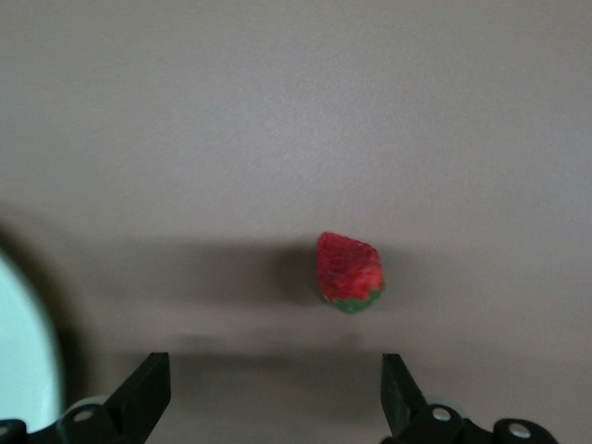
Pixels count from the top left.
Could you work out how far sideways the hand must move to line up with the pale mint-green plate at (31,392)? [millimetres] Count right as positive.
-115
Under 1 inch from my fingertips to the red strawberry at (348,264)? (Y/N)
N
